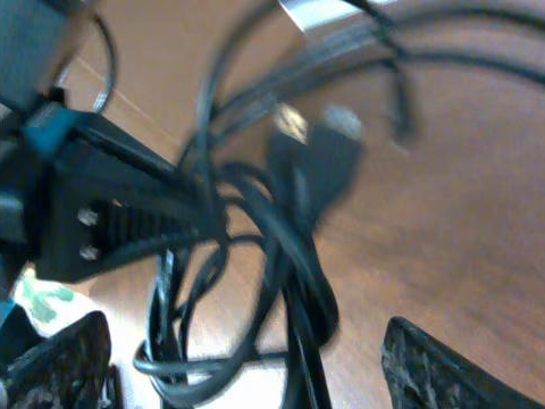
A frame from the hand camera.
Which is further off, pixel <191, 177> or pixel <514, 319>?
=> pixel <514, 319>
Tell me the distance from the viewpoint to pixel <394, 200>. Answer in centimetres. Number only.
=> 36
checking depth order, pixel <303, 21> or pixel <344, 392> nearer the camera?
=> pixel <344, 392>
